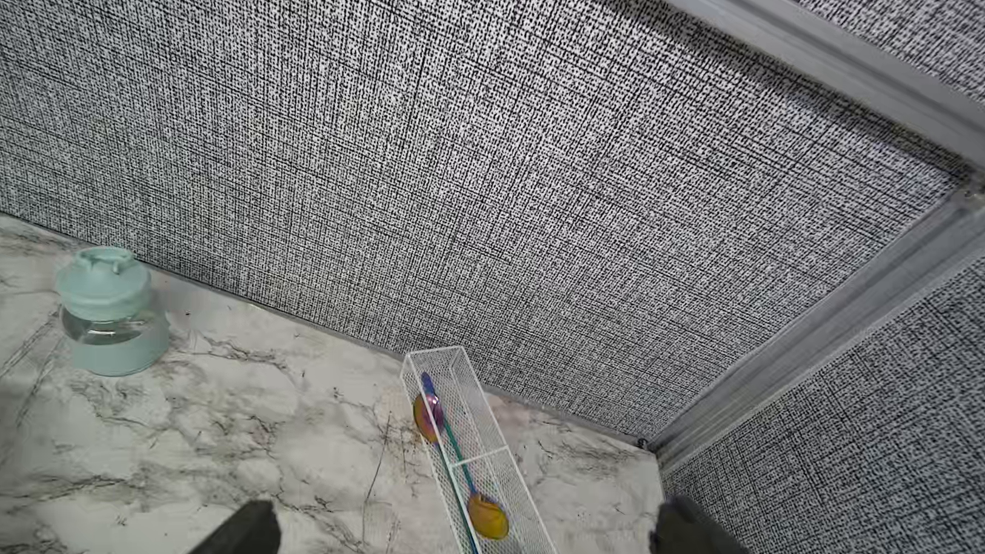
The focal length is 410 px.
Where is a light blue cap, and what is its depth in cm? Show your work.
Position in the image: (104, 281)
Edges: (102, 246), (102, 320)
Span in pixels = 320 - 246 = 74 px
True span ≈ 7.1 cm
Distance = focal length * true span / span in pixels = 410 * 7.1 / 74 = 39.3 cm
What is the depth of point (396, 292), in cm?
54.6
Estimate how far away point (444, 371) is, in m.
0.547
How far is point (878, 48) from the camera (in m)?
0.282
